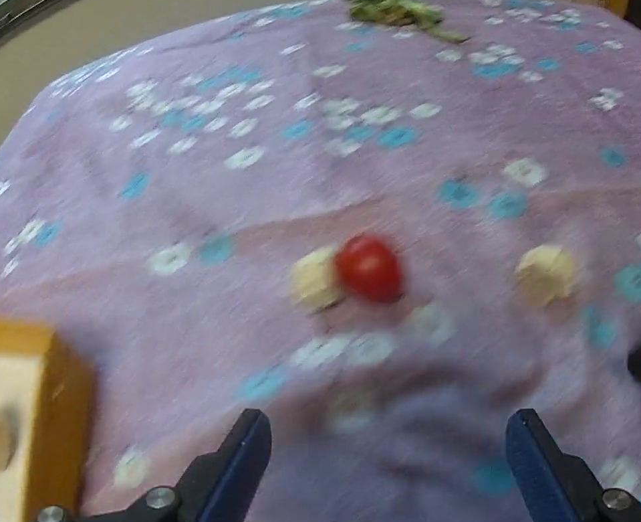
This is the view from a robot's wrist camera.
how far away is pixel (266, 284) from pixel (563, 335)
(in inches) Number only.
5.7
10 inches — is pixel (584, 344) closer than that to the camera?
Yes
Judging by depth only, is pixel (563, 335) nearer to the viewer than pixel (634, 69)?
Yes
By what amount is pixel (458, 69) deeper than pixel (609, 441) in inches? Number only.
7.7
